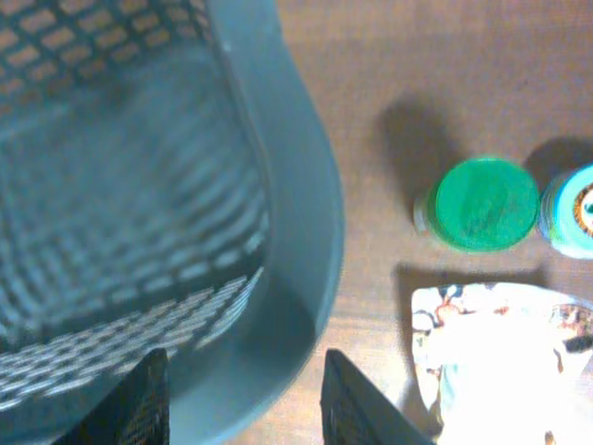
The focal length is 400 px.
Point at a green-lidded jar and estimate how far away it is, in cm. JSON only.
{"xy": [477, 209], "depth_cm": 27.4}
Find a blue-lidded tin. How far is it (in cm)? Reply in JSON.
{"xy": [592, 218], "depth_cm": 30.4}
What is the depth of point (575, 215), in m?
0.306
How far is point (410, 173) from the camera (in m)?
0.362
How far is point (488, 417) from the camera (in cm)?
31.8
